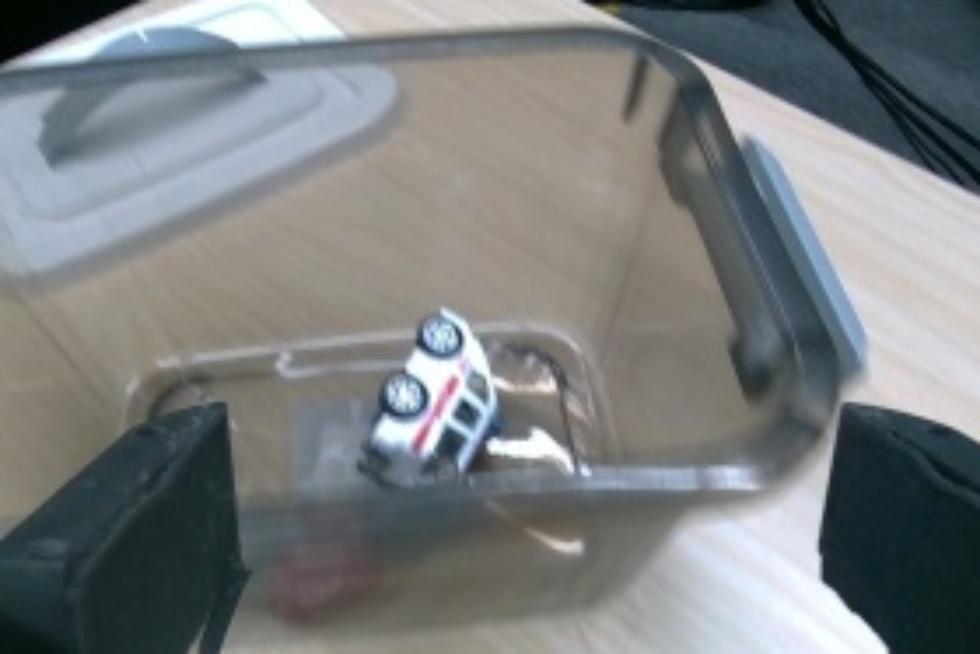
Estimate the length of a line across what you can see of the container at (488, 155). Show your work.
True size ≈ 18.1 cm
Opposite edges: (262, 50), (291, 626)
Size in pixels = √((291 - 262)² + (626 - 50)²) = 577 px
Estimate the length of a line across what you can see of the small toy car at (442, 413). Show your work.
True size ≈ 3.9 cm
Opposite edges: (389, 379), (483, 440)
Size in pixels = √((483 - 389)² + (440 - 379)²) = 112 px
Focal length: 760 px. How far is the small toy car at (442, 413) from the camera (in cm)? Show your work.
Depth = focal length × true size / size in pixels = 760 × 3.9 / 112 = 26.5 cm
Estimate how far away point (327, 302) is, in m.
0.322
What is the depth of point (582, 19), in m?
0.473
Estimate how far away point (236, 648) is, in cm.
25.8
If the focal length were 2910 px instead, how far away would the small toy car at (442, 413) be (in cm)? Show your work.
Depth = focal length × true size / size in pixels = 2910 × 3.9 / 112 = 101.3 cm
